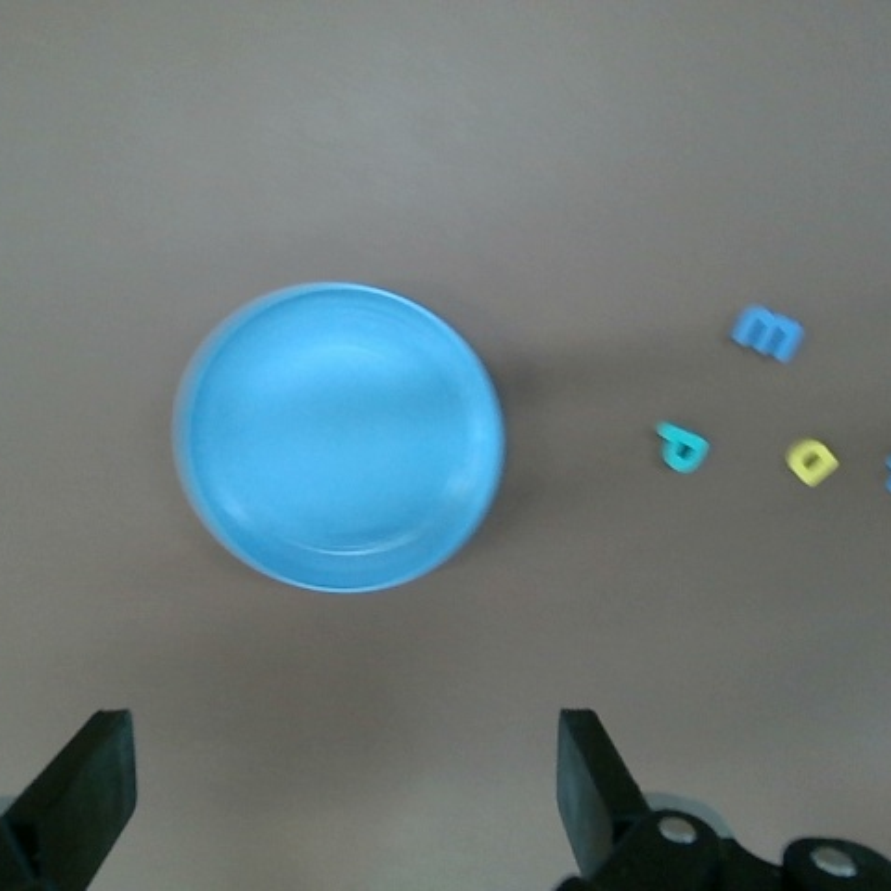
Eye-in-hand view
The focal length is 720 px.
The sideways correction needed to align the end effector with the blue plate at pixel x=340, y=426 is 24 millimetres to the left.
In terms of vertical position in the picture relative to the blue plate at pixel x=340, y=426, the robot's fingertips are further down.
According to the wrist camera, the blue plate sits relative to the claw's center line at 54 millimetres up.
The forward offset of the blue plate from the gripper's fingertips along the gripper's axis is 301 millimetres.
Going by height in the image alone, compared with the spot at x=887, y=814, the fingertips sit higher.
